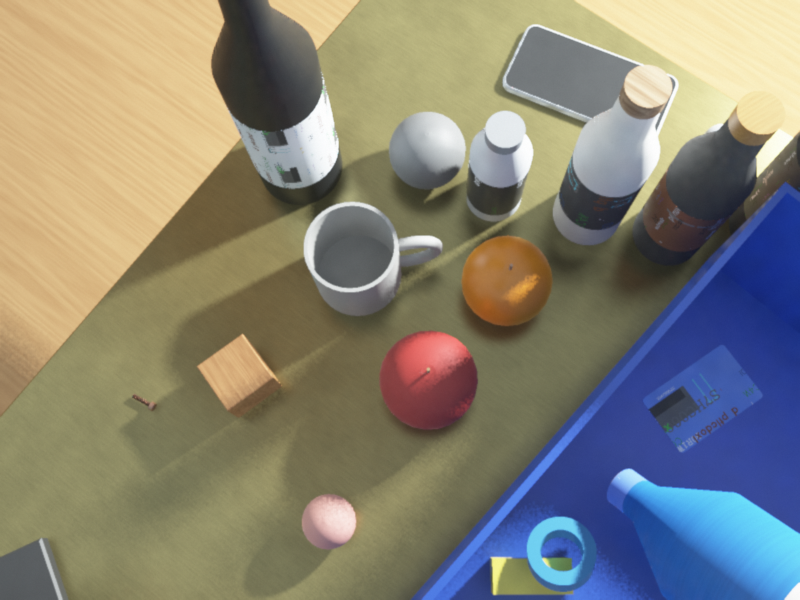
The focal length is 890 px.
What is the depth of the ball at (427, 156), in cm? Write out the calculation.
True span ~ 6.4 cm
Edges: (427, 112), (427, 188)
Span in pixels = 188 - 112 = 76 px
Distance from the camera = focal length * true span / span in pixels = 890 * 6.4 / 76 = 74.9 cm
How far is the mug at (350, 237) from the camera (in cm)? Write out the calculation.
True span ~ 8.9 cm
Edges: (325, 210), (398, 287)
Span in pixels = sqrt((398 - 325)**2 + (287 - 210)**2) = 106 px
Distance from the camera = focal length * true span / span in pixels = 890 * 8.9 / 106 = 74.7 cm
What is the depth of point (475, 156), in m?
0.699
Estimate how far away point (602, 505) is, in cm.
72.1
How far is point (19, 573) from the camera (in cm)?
71.1
